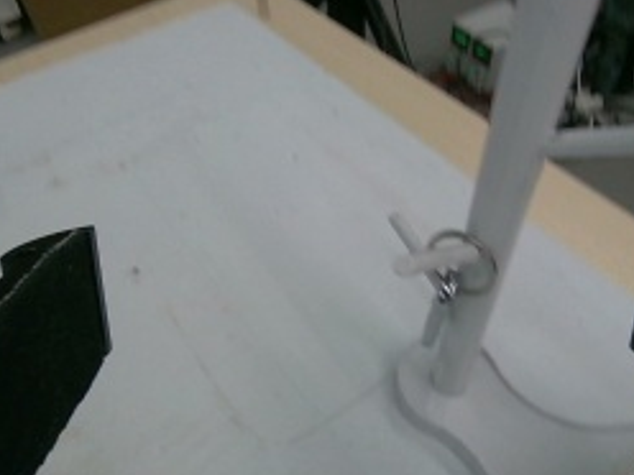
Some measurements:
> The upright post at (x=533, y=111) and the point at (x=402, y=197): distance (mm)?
Around 259 mm, point to point.
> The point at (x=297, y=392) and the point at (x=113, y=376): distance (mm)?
Around 114 mm, point to point.
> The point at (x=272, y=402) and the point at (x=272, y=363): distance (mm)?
Around 24 mm, point to point.
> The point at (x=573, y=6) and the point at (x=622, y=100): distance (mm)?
Around 1612 mm, point to point.
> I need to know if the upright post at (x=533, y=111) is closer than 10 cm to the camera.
No.
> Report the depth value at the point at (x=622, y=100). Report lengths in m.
Looks like 1.520 m.
